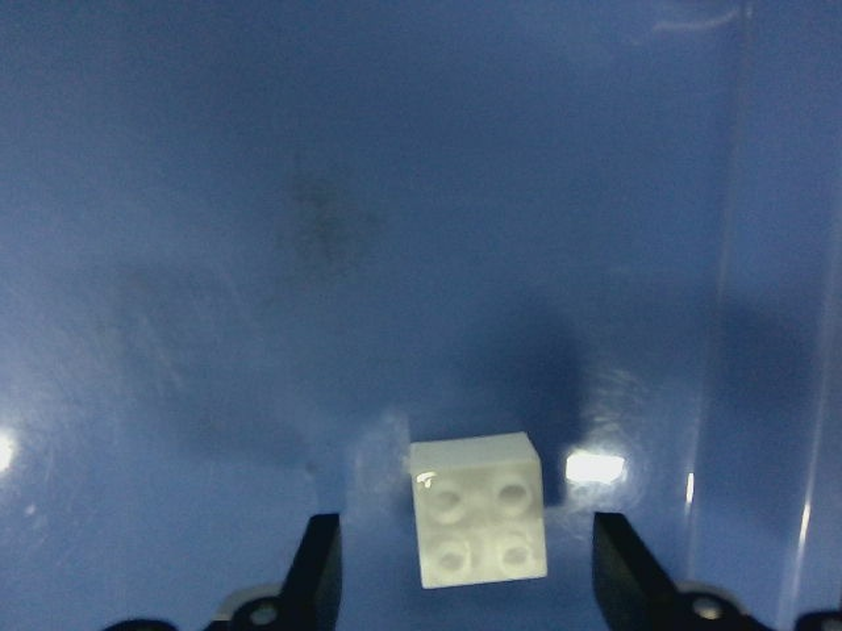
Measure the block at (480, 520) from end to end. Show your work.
Physical size ~ 3.6 cm
Edge pixels: (472, 438), (486, 581)
Size in pixels = sqrt((486 - 472)**2 + (581 - 438)**2) = 144 px
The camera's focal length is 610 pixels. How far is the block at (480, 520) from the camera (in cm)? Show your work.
Depth = focal length * physical size / size in pixels = 610 * 3.6 / 144 = 15.2 cm
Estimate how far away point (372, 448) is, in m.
0.171
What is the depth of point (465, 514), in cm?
15.4
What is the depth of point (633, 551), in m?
0.131
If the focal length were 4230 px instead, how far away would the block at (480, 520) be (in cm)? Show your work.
Depth = focal length * physical size / size in pixels = 4230 * 3.6 / 144 = 105.8 cm
